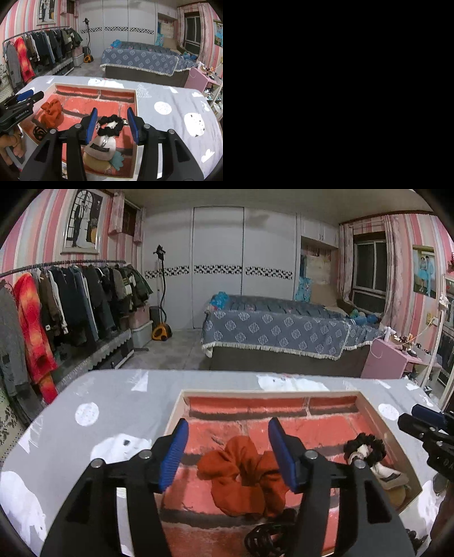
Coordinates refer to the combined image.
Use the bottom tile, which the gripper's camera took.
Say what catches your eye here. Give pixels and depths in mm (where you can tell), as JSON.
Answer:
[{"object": "dark coiled hair tie", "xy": [263, 540]}, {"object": "orange scrunchie", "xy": [243, 480], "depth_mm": 150}]

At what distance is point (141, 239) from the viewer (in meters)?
2.24

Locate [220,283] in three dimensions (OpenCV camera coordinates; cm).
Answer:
(-13.4, -168.8, 290.6)

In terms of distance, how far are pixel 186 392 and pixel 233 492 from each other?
0.17 meters

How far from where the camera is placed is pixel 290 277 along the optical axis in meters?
2.80

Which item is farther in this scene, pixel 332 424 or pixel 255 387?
pixel 255 387

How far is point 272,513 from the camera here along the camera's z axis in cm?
11.4

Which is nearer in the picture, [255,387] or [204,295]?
[255,387]

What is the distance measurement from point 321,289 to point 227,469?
377.4 centimetres

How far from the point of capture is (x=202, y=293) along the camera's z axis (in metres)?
2.98

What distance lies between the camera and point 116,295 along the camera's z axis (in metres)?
1.46

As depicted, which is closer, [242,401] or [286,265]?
[242,401]

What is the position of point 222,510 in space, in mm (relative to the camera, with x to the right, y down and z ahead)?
(-5, 135, 136)

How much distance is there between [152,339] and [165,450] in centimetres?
311.5

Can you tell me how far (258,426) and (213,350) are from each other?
116.8cm

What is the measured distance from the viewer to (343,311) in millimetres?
2542

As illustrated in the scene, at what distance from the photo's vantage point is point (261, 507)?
4.64 inches

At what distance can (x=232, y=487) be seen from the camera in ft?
0.46
